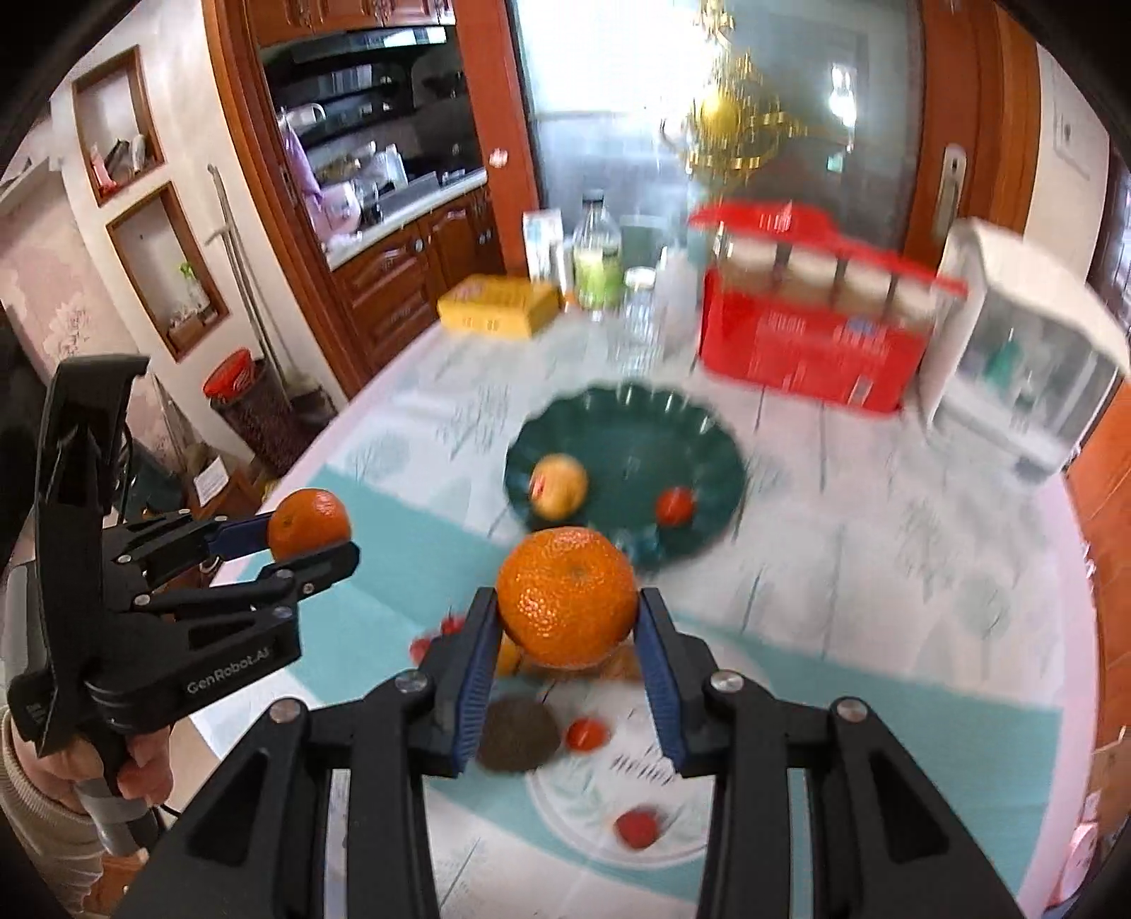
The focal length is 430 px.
Question: gripper aperture needed for the orange @ <567, 585>? Measure in centimeters. Tell me briefly.
Answer: For the orange @ <567, 585>, the width is 3.7 cm.

Question: Can you tell how far the tomato @ <677, 502> is from the camera? Measure in centimeters. Use a full sentence.
Answer: Relative to the camera, the tomato @ <677, 502> sits at a depth of 38.6 cm.

Question: What is the Euclidean distance between the dark green scalloped plate @ <642, 442> and the orange @ <567, 585>? Measure in centimeters. Use a full sentence.
Answer: A string stretched from the dark green scalloped plate @ <642, 442> to the orange @ <567, 585> would measure 37.6 cm.

